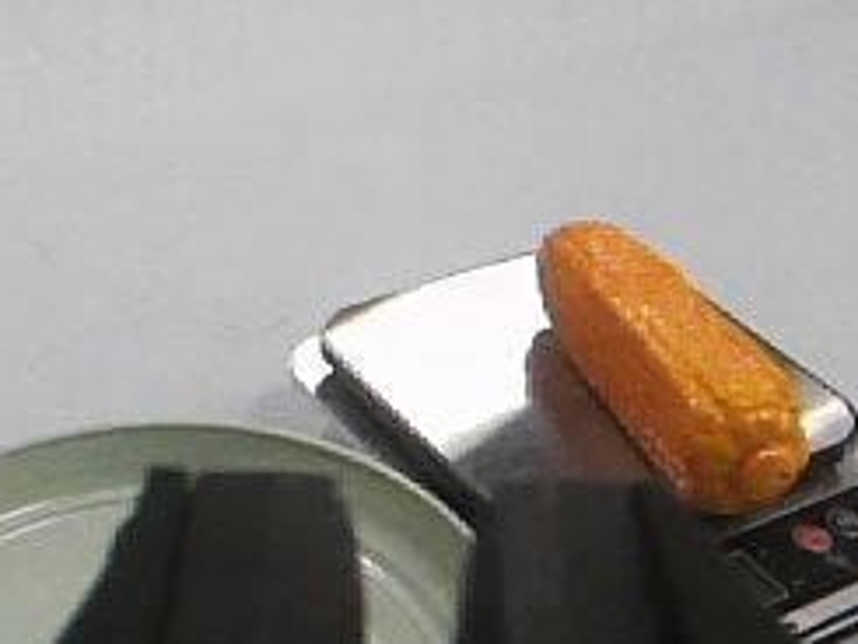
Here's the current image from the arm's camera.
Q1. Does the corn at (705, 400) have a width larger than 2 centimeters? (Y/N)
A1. Y

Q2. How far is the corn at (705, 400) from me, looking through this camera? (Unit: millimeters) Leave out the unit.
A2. 488

